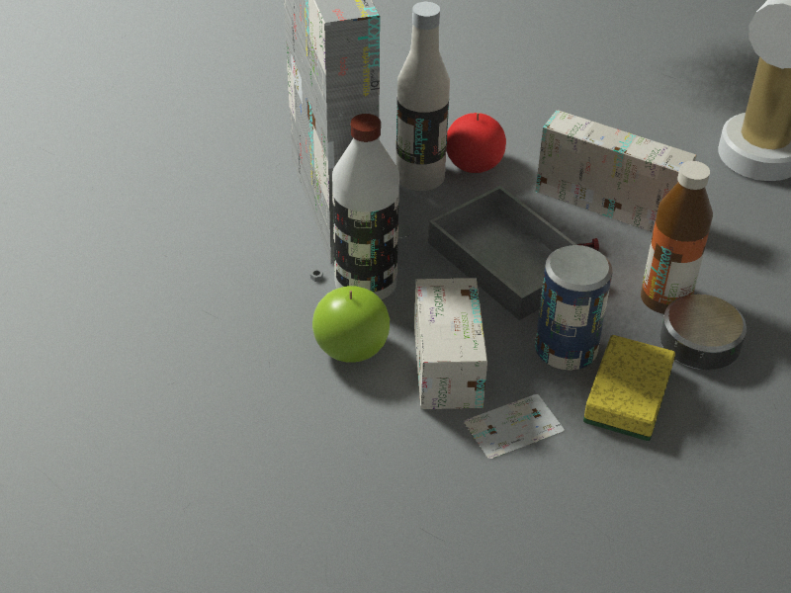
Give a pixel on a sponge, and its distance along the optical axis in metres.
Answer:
(629, 387), 1.256 metres

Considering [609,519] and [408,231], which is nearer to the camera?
[609,519]

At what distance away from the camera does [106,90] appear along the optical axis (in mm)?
1657

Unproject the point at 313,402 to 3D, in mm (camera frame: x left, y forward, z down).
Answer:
(82, 1274, 107)

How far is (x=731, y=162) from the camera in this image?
1547 mm

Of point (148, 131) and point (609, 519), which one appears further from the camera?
point (148, 131)

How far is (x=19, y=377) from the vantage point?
1293mm

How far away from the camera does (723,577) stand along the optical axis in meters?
1.132

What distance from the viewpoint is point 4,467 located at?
3.965ft

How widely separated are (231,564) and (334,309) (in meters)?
0.279

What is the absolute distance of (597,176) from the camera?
4.783 ft

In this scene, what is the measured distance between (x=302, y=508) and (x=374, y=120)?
386 millimetres

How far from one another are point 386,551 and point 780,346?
1.617ft

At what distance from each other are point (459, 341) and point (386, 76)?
0.566 meters

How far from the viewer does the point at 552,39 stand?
176.2 centimetres

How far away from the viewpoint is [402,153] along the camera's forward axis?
1491 mm

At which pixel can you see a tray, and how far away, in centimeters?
[499,247], 144.2 centimeters

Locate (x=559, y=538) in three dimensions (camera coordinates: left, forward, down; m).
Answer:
(-0.150, 1.160, 0.222)

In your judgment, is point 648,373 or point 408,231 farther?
point 408,231
